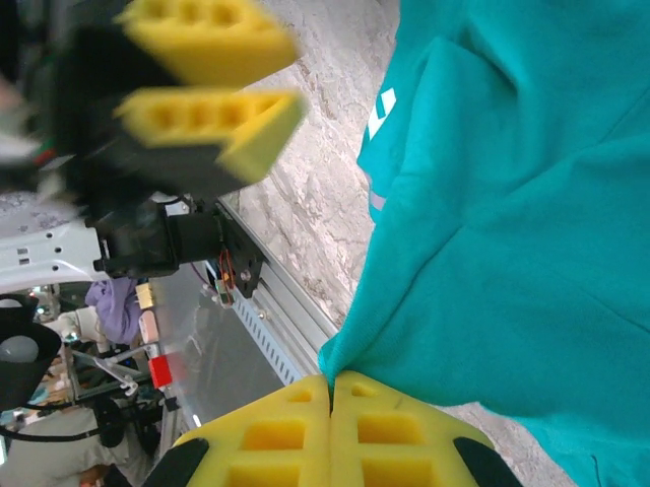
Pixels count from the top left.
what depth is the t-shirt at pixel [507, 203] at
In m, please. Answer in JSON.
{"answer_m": 0.170}
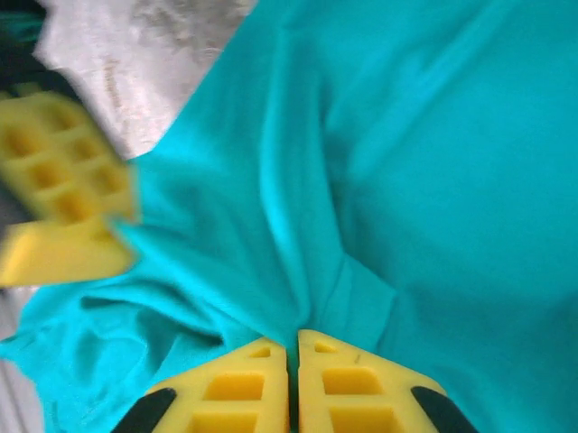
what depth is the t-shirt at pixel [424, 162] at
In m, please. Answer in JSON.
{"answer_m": 0.157}
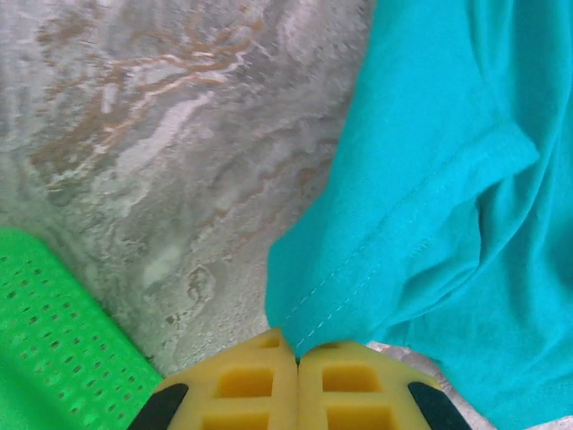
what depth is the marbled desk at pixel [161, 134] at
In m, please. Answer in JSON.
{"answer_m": 0.189}
